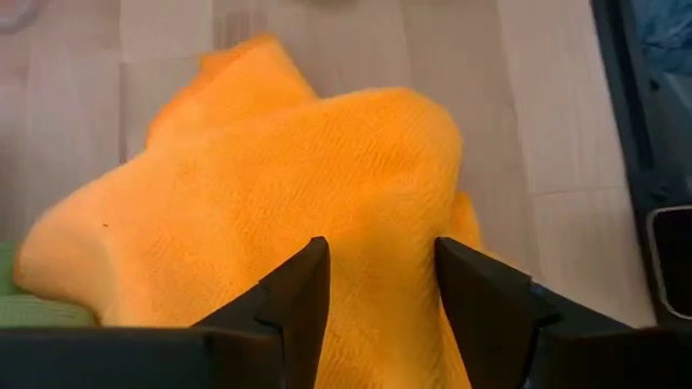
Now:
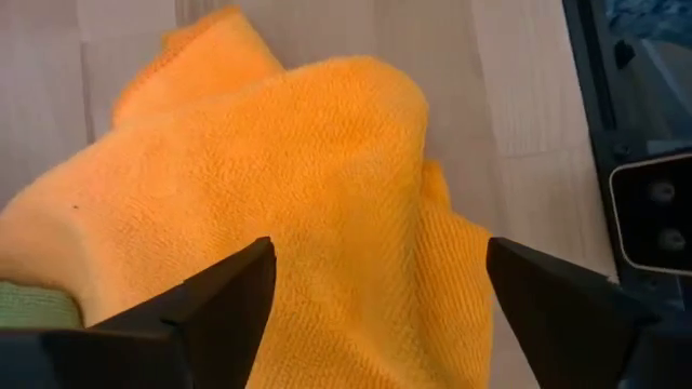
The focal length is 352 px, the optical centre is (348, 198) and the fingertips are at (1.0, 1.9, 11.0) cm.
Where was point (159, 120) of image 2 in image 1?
[192, 142]
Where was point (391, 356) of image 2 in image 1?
out of view
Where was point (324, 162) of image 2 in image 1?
[356, 193]
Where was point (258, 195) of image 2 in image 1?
[288, 223]
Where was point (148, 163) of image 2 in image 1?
[179, 185]
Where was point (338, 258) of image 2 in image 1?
[365, 293]
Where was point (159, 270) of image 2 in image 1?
[184, 293]
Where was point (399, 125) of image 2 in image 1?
[433, 159]
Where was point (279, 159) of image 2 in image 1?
[310, 187]
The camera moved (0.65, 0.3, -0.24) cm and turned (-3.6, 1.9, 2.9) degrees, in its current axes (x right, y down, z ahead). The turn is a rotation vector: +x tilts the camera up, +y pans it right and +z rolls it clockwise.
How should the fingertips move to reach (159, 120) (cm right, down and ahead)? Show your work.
Same point in image 1: (192, 142)
Lens distortion: small
Without the rotation = (192, 142) rotated by (3.6, -1.9, -2.9) degrees = (173, 127)
Shift in x = 173 - 159 = 14 px
Pixels from centre = 173 - 348 = -175 px
Depth = (focal length * move right - pixels from centre * move ahead) / shift = (352 * 0.65 - (-175) * (-0.24)) / 14 = (228.8 - 42) / 14 = 186.8 / 14 = 13.3 cm
Right of the camera = (x - centre x) * depth / focal length = (159 - 348) * 13.3 / 352 = -7.1 cm
Down from the camera = (y - centre y) * depth / focal length = (120 - 198) * 13.3 / 352 = -2.9 cm
Offset = (right, down, depth) - fingertips = (-7.1, -2.9, 13.3) - (1.0, 1.9, 11.0) = (-8.1, -4.8, 2.3) cm
Would closing now pinch that exact spot? no
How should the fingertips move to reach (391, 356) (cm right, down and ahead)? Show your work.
Same point in image 1: out of view, so can't triangulate
Estimated depth ≈ 10.9 cm
Right of the camera = (x - centre x) * depth / focal length = (391 - 348) * 10.9 / 352 = 1.3 cm
Down from the camera = (y - centre y) * depth / focal length = (356 - 198) * 10.9 / 352 = 4.9 cm
Offset = (right, down, depth) - fingertips = (1.3, 4.9, 10.9) - (1.0, 1.9, 11.0) = (0.3, 3.0, -0.1) cm
Would closing now pinch that exact spot? no
